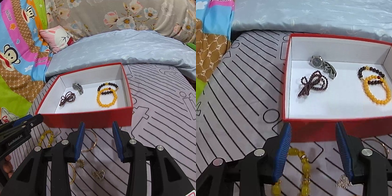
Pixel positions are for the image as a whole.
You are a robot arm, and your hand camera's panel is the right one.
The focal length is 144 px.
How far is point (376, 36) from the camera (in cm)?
38.7
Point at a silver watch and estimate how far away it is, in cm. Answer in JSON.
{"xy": [323, 65], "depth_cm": 28.8}
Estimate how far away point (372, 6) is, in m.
0.622
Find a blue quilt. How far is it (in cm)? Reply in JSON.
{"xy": [324, 8], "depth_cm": 46.7}
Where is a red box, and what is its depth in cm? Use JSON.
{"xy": [359, 126], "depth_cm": 16.2}
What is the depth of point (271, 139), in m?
0.094
